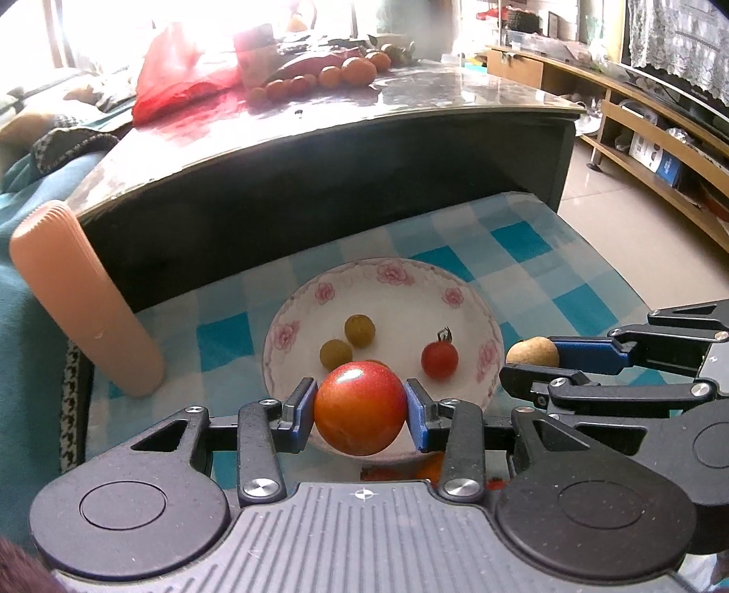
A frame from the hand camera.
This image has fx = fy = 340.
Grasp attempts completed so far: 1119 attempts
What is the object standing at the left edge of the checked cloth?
It is a smooth peach-coloured cylinder with a rounded end.

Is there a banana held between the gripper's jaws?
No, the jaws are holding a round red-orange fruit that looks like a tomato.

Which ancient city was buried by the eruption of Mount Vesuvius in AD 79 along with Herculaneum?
Pompeii

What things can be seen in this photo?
A gripper, tomatoes, a flowered dish, a checked cloth, a red plastic bag, a peach cylinder and wooden shelves

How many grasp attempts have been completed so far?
1119 attempts

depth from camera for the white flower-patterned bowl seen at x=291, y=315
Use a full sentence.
The white flower-patterned bowl seen at x=291, y=315 lies at roughly 0.286 m from the camera.

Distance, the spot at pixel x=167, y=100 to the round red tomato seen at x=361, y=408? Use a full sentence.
Taking depth into account, the spot at pixel x=167, y=100 and the round red tomato seen at x=361, y=408 are 0.704 m apart.

